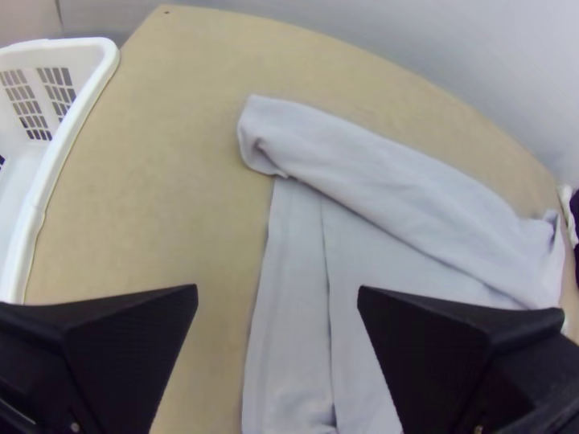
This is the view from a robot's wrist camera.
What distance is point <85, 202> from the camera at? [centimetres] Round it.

about 19 cm

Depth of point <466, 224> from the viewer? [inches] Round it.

about 12 in

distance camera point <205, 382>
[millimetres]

about 177 mm

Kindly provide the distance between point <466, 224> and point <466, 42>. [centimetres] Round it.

about 40 cm

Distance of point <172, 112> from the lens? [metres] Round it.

about 0.24 m

